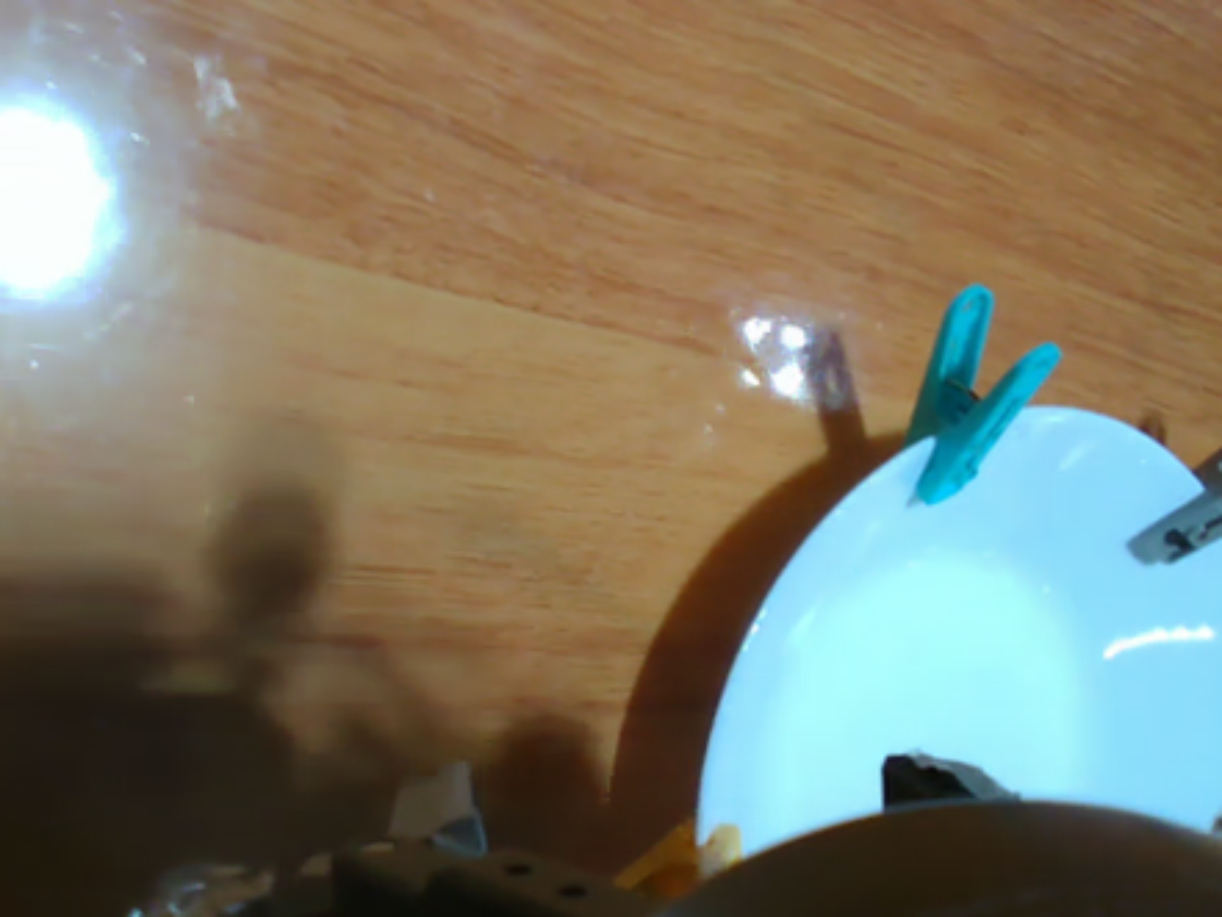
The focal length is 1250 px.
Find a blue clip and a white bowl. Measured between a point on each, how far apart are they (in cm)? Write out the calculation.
Blue clip: pixel (957, 416), depth ≈ 29.9 cm
White bowl: pixel (971, 635), depth ≈ 35.5 cm
Offset across the image ≈ 6.4 cm
Depth offset = 35.5 − 29.9 = 5.6 cm
Total distance = √(offset across the image² + depth offset²) = √(6.4² + 5.6²) = 8.5 cm
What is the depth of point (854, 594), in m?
0.332
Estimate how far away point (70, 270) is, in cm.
25.4
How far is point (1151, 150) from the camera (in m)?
0.376
